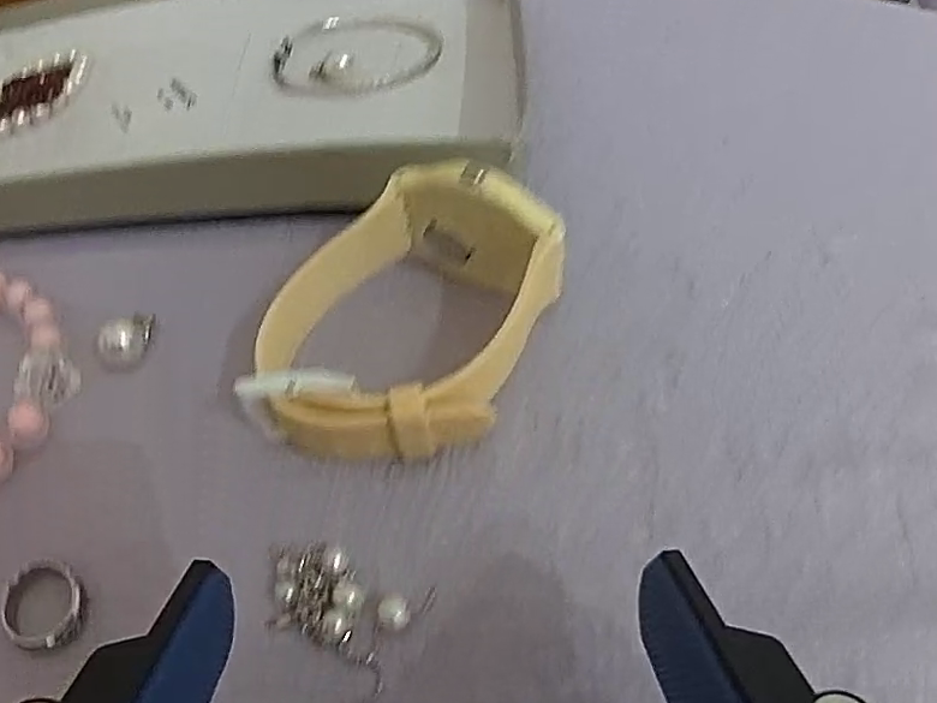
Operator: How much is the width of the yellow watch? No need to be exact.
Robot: around 6 centimeters
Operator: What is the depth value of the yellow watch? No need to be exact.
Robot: around 18 centimeters
